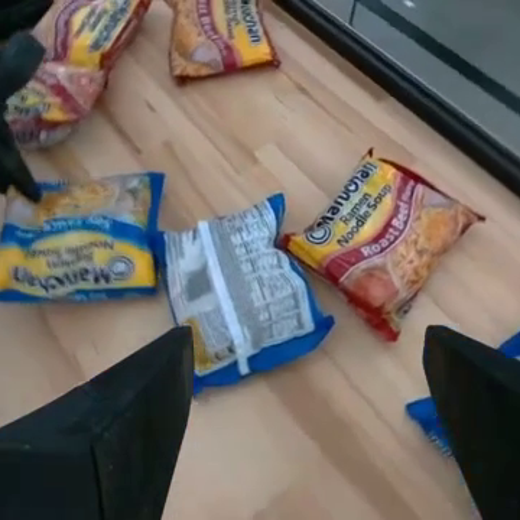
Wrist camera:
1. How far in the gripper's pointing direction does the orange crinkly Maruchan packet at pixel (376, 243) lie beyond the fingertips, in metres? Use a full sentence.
To be level with the orange crinkly Maruchan packet at pixel (376, 243), the gripper must still advance 0.25 m.
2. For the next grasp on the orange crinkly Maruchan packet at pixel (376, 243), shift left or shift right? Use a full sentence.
To reach the orange crinkly Maruchan packet at pixel (376, 243), the hand has to go right.
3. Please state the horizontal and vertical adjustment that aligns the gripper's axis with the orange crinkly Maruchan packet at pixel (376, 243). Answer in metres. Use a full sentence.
The alignment correction needed for the orange crinkly Maruchan packet at pixel (376, 243) in the gripper's frame is 0.07 m to the right and 0.06 m down.
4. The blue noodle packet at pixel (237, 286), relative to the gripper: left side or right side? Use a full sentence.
To bring the tool in line with the blue noodle packet at pixel (237, 286), nudge it left.
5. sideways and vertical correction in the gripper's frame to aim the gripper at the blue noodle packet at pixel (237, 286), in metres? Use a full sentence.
The sideways and vertical offset from the gripper's axis to the blue noodle packet at pixel (237, 286) is 0.03 m to the left and 0.08 m down.
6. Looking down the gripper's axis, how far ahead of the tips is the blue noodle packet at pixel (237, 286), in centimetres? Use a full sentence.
To be level with the blue noodle packet at pixel (237, 286), the gripper must still advance 21 cm.
